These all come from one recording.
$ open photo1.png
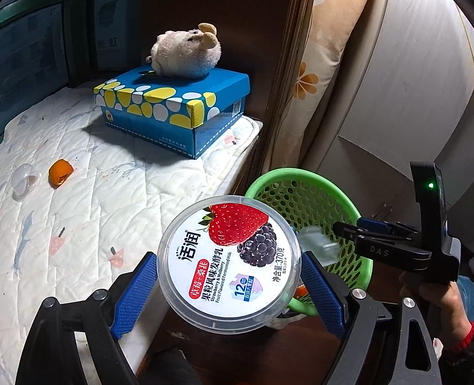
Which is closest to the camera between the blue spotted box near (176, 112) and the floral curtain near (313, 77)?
the blue spotted box

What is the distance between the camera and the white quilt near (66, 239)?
~6.5 in

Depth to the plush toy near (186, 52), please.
~8.1 in

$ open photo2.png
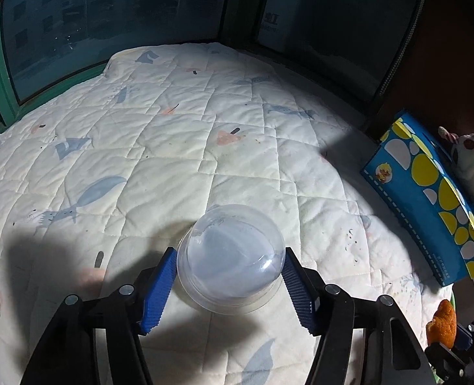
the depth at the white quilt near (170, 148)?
~7.3 in

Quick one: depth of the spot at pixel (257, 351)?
~3.9 in

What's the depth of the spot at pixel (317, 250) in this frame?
~5.9 in

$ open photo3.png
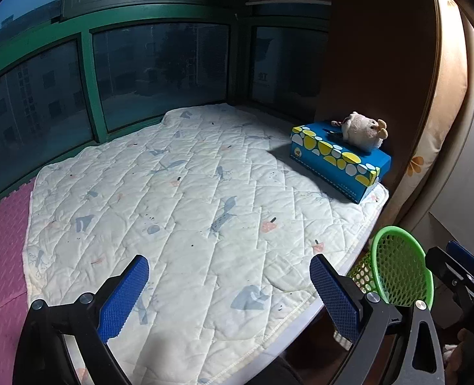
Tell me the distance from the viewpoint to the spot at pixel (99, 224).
~12.1 in

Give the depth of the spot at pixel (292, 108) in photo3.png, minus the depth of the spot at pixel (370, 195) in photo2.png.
21.8 in

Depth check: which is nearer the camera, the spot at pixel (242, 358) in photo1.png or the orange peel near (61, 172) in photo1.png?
the orange peel near (61, 172) in photo1.png

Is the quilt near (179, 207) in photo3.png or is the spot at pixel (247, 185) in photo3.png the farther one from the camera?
the spot at pixel (247, 185) in photo3.png

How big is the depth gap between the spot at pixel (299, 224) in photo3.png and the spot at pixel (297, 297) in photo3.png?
~4.1 in

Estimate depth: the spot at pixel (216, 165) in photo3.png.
~18.4 in

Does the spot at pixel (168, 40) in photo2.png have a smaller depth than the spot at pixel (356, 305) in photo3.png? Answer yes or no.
no

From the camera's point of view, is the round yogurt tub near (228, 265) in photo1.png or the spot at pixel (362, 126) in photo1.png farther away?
the spot at pixel (362, 126) in photo1.png

